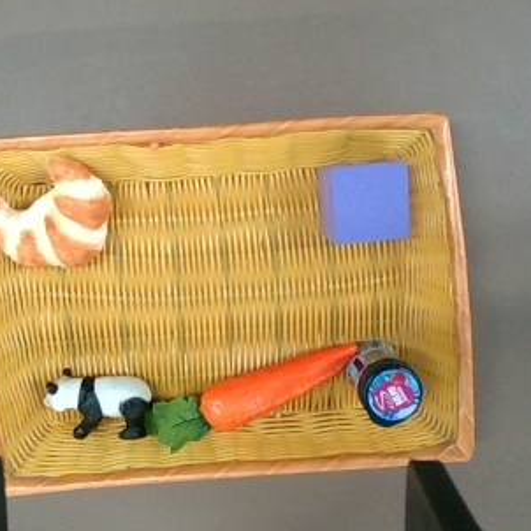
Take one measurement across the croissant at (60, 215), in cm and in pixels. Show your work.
True span ≈ 9.7 cm
Endpoints: (9, 256), (103, 182)
Span in pixels = √((103 - 9)² + (256 - 182)²) = 120 px
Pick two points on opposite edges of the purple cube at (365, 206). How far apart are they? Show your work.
True span ≈ 6.1 cm
Endpoints: (362, 163), (368, 240)
Span in pixels = √((368 - 362)² + (240 - 163)²) = 77 px
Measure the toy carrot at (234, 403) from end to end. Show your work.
True span ≈ 17.3 cm
Endpoints: (151, 431), (344, 367)
Span in pixels = √((344 - 151)² + (431 - 367)²) = 203 px
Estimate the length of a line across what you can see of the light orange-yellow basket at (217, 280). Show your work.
True span ≈ 27.7 cm
Endpoints: (199, 129), (225, 474)
Span in pixels = √((225 - 199)² + (474 - 129)²) = 346 px
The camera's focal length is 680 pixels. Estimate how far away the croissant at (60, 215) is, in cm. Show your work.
Distance from the camera = focal length × true span / span in pixels = 680 × 9.7 / 120 = 55.0 cm
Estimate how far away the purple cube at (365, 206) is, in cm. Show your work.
Distance from the camera = focal length × true span / span in pixels = 680 × 6.1 / 77 = 53.9 cm
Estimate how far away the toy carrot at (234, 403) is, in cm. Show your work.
Distance from the camera = focal length × true span / span in pixels = 680 × 17.3 / 203 = 58.0 cm
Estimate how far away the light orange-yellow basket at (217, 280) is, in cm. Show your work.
Distance from the camera = focal length × true span / span in pixels = 680 × 27.7 / 346 = 54.4 cm
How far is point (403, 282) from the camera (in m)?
0.600
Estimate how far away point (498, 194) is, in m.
0.608
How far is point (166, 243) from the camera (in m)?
0.595
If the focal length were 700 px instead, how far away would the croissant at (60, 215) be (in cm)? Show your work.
Distance from the camera = focal length × true span / span in pixels = 700 × 9.7 / 120 = 56.6 cm
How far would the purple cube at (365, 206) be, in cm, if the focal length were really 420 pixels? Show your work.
Distance from the camera = focal length × true span / span in pixels = 420 × 6.1 / 77 = 33.3 cm
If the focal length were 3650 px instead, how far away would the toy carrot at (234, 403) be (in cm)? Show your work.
Distance from the camera = focal length × true span / span in pixels = 3650 × 17.3 / 203 = 311.1 cm
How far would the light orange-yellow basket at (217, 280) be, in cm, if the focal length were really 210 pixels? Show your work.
Distance from the camera = focal length × true span / span in pixels = 210 × 27.7 / 346 = 16.8 cm
